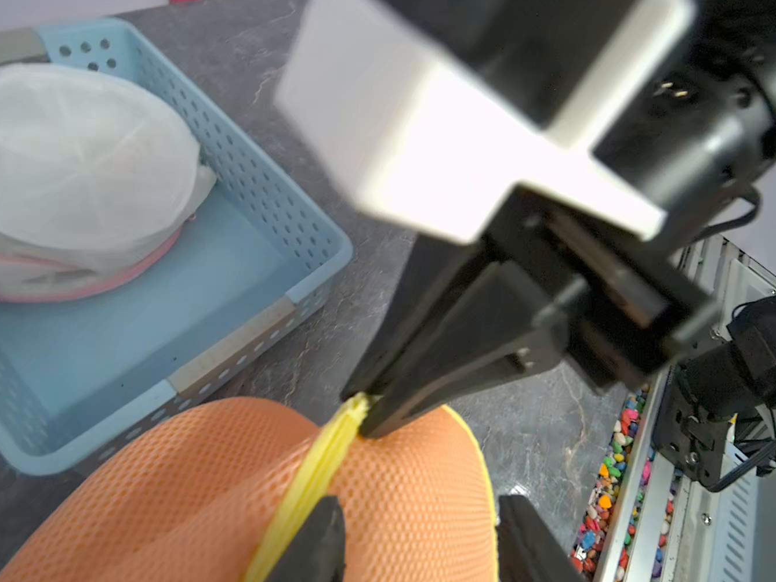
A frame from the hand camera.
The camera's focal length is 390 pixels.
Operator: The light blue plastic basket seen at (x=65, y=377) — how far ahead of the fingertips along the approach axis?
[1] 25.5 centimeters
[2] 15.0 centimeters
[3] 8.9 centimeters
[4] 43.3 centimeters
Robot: 2
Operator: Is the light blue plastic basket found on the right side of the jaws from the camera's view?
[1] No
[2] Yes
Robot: 1
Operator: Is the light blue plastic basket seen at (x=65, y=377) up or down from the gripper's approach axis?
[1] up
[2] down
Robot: 2
